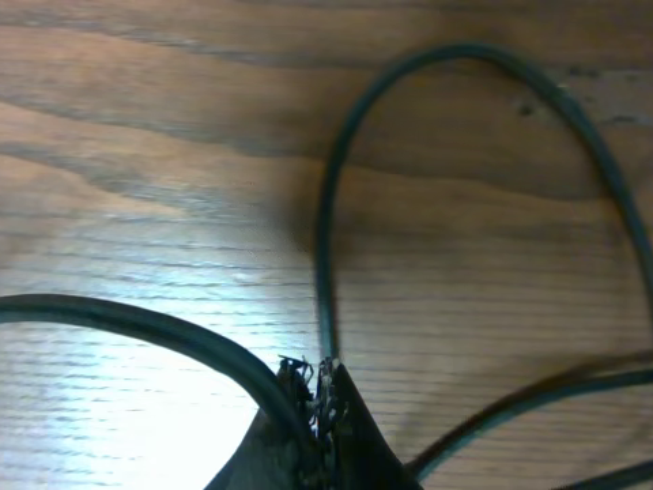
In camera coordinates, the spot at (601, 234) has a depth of 14.2 cm.
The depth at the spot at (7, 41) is 12.1 cm.
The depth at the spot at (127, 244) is 13.2 cm.
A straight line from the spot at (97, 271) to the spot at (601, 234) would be 15.8 cm long.
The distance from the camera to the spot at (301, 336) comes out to 14.1 cm.
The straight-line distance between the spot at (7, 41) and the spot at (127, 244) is 6.7 cm.
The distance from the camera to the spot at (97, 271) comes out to 13.3 cm.
